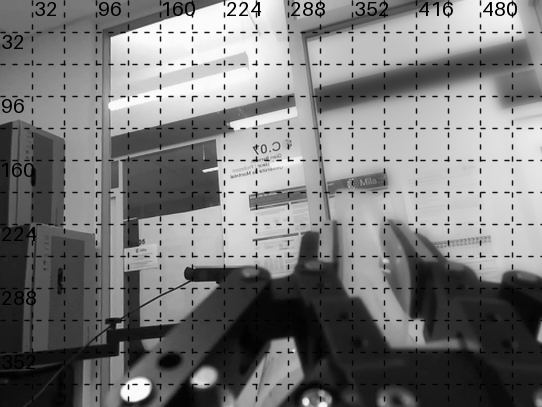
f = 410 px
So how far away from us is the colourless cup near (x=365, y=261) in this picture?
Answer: That's 0.15 metres.
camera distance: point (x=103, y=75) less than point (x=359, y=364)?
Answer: no
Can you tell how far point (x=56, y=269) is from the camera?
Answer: I'd say 1.70 metres.
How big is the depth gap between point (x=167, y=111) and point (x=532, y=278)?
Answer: 3.10 metres farther.
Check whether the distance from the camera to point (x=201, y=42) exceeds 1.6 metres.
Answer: yes
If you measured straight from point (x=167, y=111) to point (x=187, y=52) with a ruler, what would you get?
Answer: Around 0.57 metres.
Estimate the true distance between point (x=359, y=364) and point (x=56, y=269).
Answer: Just about 1.86 metres.
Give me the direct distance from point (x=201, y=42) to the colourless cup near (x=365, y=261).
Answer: That's roughly 2.89 metres.
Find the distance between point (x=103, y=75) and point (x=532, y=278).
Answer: About 2.62 metres, straight-line.
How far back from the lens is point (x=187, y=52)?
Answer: Close to 2.80 metres.
